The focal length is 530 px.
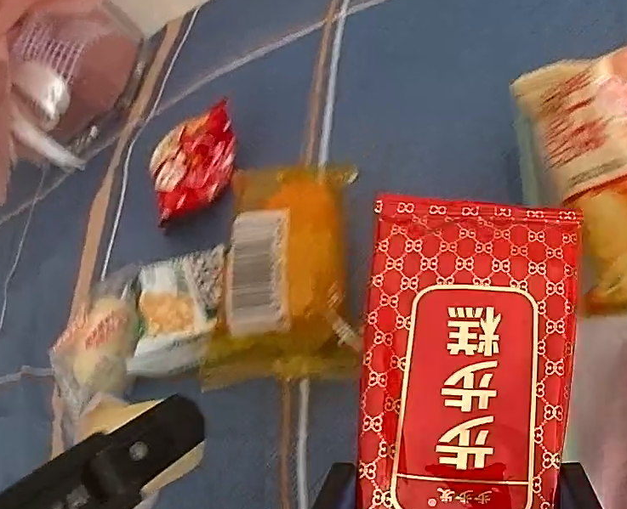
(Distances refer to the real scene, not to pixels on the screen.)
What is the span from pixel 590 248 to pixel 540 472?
0.080 m

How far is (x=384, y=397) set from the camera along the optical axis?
0.114 meters

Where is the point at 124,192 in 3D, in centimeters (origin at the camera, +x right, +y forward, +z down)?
(-15.7, 41.0, -5.4)

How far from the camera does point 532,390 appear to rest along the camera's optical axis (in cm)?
10.5

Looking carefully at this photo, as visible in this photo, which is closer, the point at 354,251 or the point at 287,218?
the point at 287,218

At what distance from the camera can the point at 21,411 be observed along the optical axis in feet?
1.294

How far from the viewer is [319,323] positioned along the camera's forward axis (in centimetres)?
20.4

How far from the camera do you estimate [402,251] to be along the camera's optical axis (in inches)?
4.87

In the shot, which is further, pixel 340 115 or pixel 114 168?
pixel 114 168

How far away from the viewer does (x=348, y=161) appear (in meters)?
0.271

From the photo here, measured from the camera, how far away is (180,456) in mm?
157

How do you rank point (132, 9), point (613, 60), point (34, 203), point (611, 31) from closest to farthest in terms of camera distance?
point (613, 60) → point (611, 31) → point (132, 9) → point (34, 203)

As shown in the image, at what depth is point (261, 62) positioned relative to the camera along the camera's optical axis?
36.7cm

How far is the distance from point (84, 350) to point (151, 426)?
5.65 inches

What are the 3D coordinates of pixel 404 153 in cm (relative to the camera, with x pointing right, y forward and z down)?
(4.3, 25.1, -5.0)

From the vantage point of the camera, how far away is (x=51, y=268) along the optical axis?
1.484ft

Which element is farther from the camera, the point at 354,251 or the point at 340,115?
the point at 340,115

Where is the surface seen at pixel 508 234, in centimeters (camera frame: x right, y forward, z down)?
(4.6, 11.9, -0.6)

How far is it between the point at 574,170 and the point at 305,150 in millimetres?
171

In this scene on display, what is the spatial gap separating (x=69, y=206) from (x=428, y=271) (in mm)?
455

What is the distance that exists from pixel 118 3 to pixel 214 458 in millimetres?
496

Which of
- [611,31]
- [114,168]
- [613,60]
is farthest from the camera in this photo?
[114,168]

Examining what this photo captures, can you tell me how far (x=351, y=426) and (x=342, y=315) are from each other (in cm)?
4.6
